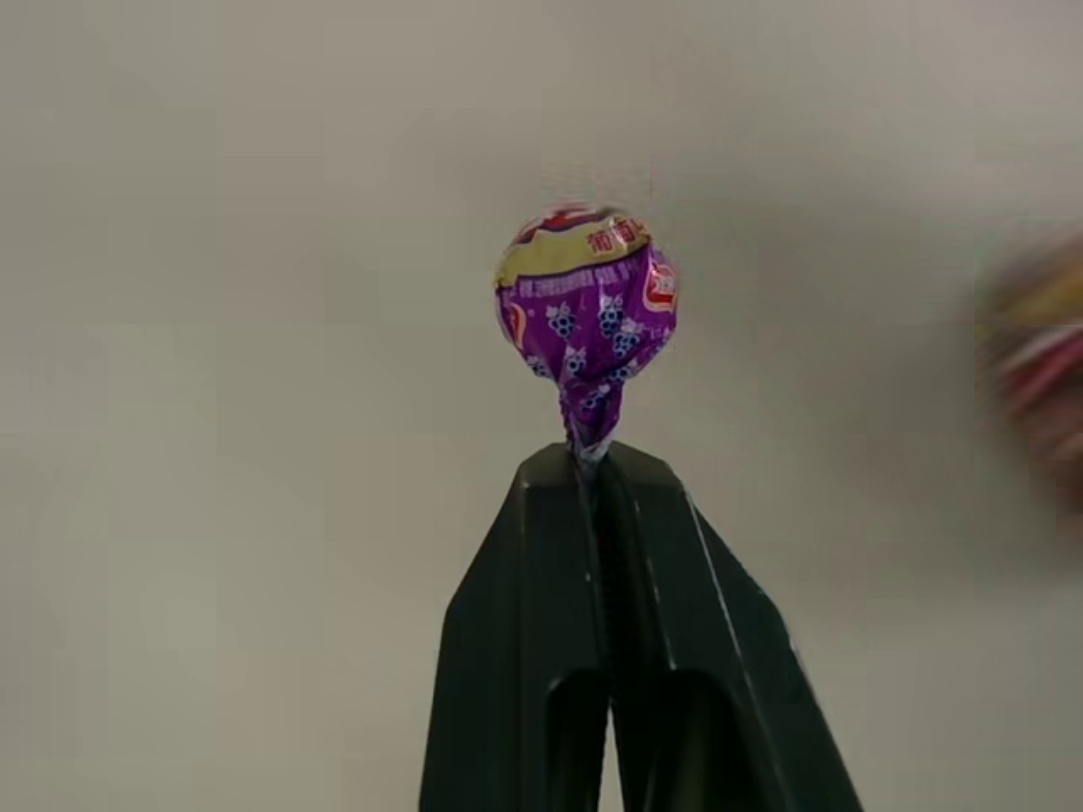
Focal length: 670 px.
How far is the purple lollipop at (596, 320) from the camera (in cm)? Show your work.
Physical size ≈ 2.3 cm
Opposite edges: (527, 363), (673, 275)
Size in pixels = √((673 - 527)² + (363 - 275)²) = 170 px
Depth = focal length · physical size / size in pixels = 670 · 2.3 / 170 = 9.1 cm
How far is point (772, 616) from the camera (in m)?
0.065
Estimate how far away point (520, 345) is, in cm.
9.3
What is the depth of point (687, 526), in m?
0.073
